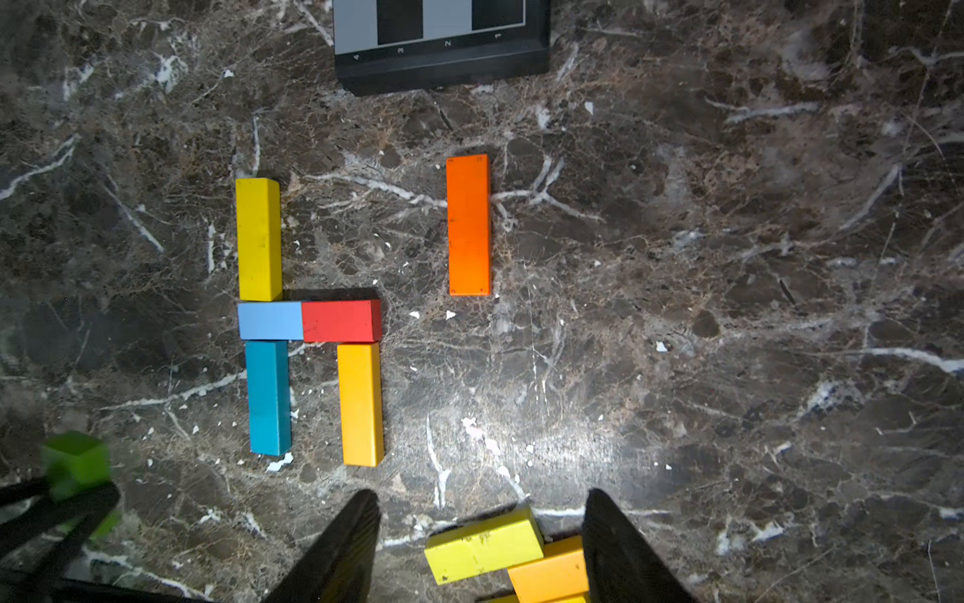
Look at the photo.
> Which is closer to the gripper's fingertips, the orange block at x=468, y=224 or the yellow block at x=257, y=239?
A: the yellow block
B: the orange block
B
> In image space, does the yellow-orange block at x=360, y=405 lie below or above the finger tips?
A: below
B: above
B
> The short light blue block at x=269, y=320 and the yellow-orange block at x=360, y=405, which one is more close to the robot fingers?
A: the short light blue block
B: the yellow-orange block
B
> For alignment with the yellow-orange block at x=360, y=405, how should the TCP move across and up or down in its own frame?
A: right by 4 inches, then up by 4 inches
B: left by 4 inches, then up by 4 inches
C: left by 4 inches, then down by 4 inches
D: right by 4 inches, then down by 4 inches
C
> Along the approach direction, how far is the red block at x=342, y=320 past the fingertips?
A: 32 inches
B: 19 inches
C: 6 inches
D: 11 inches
C
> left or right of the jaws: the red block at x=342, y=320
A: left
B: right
A
